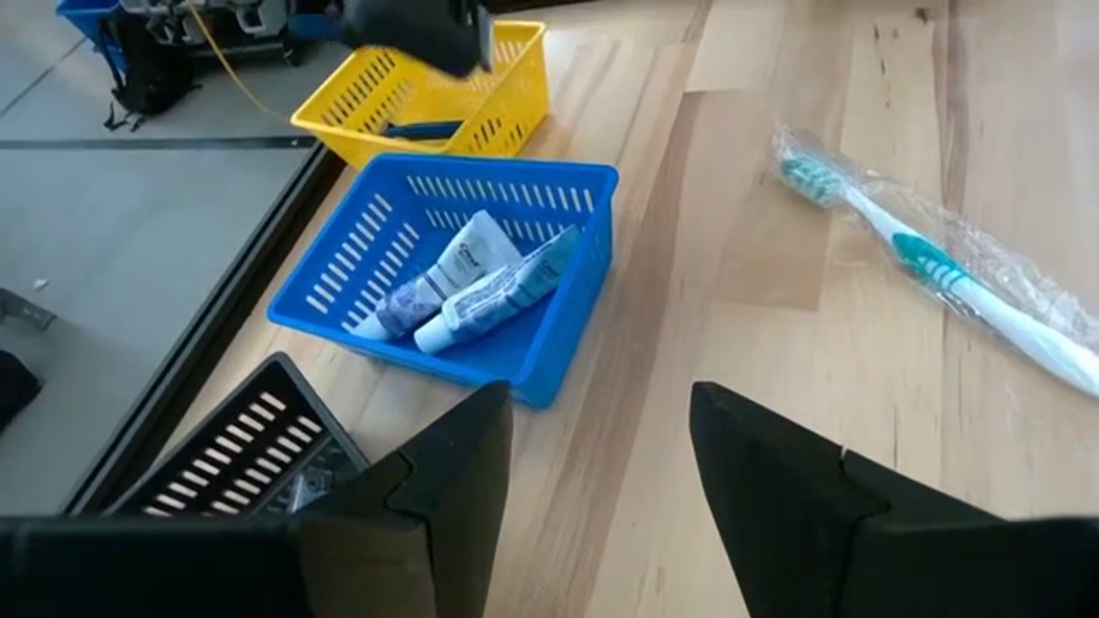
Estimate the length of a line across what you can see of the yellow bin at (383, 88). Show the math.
True size ≈ 16.6 cm
Opposite edges: (305, 104), (544, 85)
Size in pixels = √((544 − 305)² + (104 − 85)²) = 240 px
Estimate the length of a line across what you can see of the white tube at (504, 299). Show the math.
True size ≈ 2.3 cm
Opposite edges: (490, 275), (513, 314)
Size in pixels = √((513 − 490)² + (314 − 275)²) = 45 px
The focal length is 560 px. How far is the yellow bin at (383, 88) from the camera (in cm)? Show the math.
Distance from the camera = focal length × true size / size in pixels = 560 × 16.6 / 240 = 38.7 cm
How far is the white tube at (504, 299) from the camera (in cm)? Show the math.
Distance from the camera = focal length × true size / size in pixels = 560 × 2.3 / 45 = 28.6 cm
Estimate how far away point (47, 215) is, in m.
2.534
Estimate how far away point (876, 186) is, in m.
0.250
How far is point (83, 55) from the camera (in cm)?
355.5
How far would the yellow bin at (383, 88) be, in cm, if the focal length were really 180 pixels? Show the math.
Distance from the camera = focal length × true size / size in pixels = 180 × 16.6 / 240 = 12.5 cm
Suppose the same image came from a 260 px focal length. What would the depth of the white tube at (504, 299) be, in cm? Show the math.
Distance from the camera = focal length × true size / size in pixels = 260 × 2.3 / 45 = 13.3 cm
